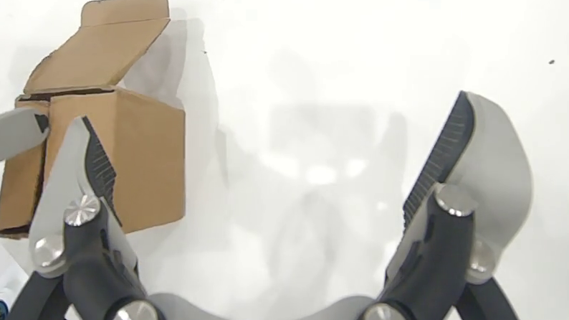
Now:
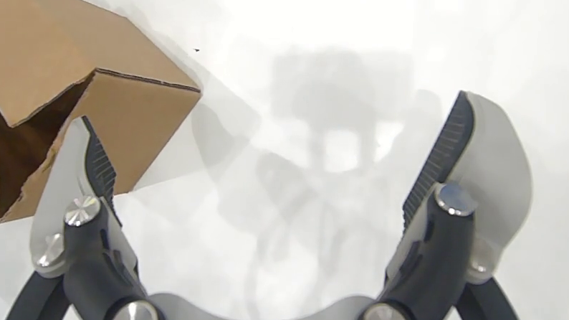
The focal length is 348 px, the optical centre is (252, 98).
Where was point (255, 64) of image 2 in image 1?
[252, 92]
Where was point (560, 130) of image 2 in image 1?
hidden
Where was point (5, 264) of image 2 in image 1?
hidden
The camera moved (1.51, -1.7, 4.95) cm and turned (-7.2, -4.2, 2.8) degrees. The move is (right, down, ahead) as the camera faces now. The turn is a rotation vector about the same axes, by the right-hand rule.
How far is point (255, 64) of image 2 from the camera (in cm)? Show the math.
Match in image 1: (252, 92)
Lens distortion: small
With the camera's turn undone = (252, 92) rotated by (7.2, 4.2, -2.8) degrees = (276, 47)
Disparity in x = 276 - 255 = 21 px
Pixels from centre = 276 - 252 = 24 px
Depth = (focal length × move right - pixels from centre × move ahead) / disparity = (348 × 1.51 - 24 × 4.95) / 21 = (525.48 - 118.8) / 21 = 406.68 / 21 = 19.4 cm
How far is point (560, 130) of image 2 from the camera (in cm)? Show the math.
Match in image 1: hidden, so can't triangulate
Estimated depth ≈ 14.9 cm
